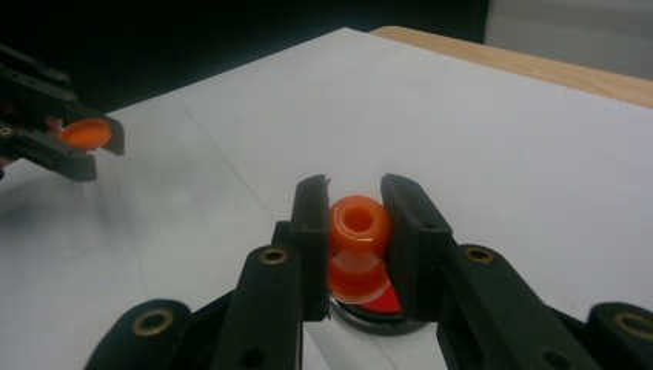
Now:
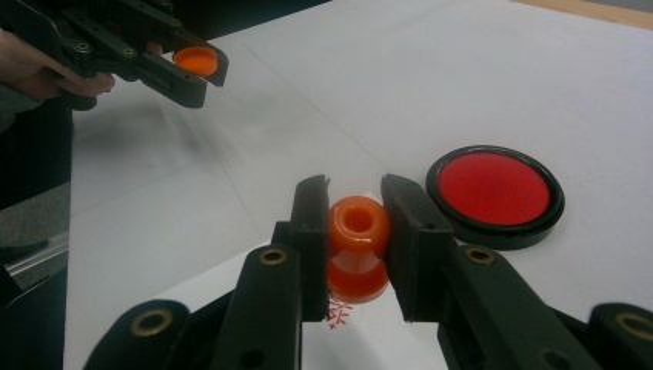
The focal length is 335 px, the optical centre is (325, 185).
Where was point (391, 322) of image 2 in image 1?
out of view
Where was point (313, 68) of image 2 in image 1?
[243, 128]
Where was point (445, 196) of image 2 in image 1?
hidden
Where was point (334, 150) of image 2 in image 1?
[249, 222]
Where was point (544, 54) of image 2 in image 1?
[463, 109]
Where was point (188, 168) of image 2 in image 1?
[97, 248]
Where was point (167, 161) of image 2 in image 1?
[77, 240]
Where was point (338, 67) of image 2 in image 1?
[267, 126]
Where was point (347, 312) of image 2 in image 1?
out of view
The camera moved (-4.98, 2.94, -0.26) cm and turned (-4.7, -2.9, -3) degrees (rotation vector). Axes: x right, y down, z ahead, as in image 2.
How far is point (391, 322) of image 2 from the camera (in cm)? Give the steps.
Match in image 1: out of view, so can't triangulate
Depth by eye ≈ 14.8 cm
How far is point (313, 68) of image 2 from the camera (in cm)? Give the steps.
Match in image 1: (243, 128)
Lens distortion: small
Without the rotation = (243, 128) rotated by (4.7, 2.9, 3) degrees = (263, 96)
Shift in x = 263 - 313 = -50 px
Pixels from centre = 263 - 325 = -62 px
Depth = (focal length · move right - pixels from centre · move ahead) / shift = (335 · (-4.98) - (-62) · (-0.26)) / (-50) = (-1668.3 - 16.12) / (-50) = -1684.42 / (-50) = 33.7 cm
